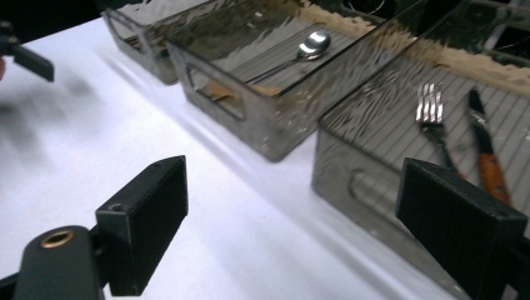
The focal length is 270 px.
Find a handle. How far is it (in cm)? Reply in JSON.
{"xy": [495, 188], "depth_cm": 20.6}
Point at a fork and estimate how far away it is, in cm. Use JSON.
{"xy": [429, 113], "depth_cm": 27.4}
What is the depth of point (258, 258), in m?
0.196
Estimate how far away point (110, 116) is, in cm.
31.0
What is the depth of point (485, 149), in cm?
23.5
